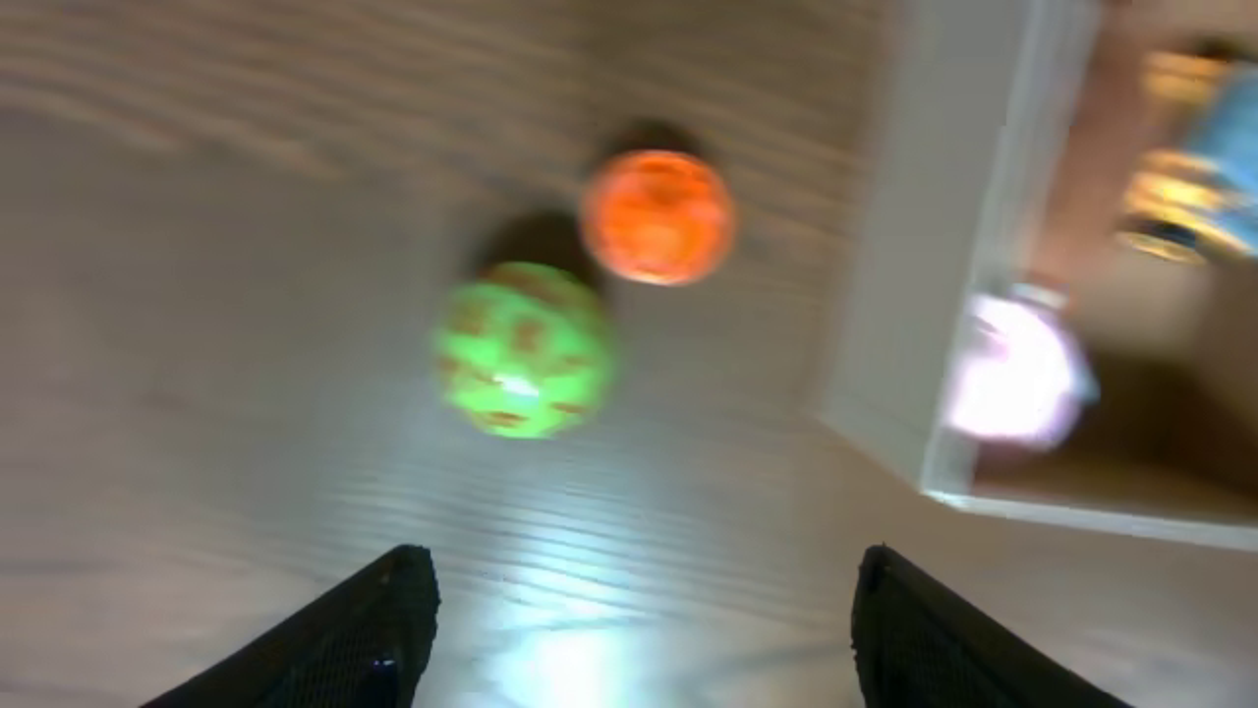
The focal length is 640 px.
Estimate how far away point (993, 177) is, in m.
0.194
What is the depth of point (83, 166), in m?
0.246
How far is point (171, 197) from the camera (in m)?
0.252
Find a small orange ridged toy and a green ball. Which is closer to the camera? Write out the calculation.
Small orange ridged toy: pixel (657, 227), depth ≈ 25.1 cm
Green ball: pixel (525, 331), depth ≈ 21.7 cm
Depths: 21.7 < 25.1
Closer: green ball
